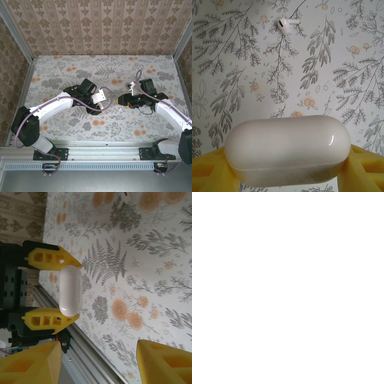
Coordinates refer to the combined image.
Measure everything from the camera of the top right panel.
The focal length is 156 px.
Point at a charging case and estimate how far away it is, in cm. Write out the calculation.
Location: (287, 148)
Edge pixels: (225, 156), (350, 146)
Apparent size = √((350 - 225)² + (156 - 146)²) = 125 px
Actual size ≈ 5.4 cm
Depth = focal length × actual size / apparent size = 156 × 5.4 / 125 = 6.7 cm
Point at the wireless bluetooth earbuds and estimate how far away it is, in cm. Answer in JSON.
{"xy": [285, 24], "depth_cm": 20.3}
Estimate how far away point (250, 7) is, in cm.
21.7
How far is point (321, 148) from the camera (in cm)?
6.4
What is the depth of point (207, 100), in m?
0.202
